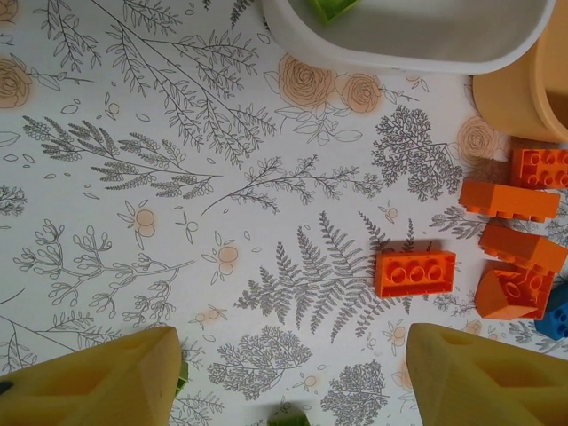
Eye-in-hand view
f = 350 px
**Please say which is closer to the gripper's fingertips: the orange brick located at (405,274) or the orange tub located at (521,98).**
orange brick

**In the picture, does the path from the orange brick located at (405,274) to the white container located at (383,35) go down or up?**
up

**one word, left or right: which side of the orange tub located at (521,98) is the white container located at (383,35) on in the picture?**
left

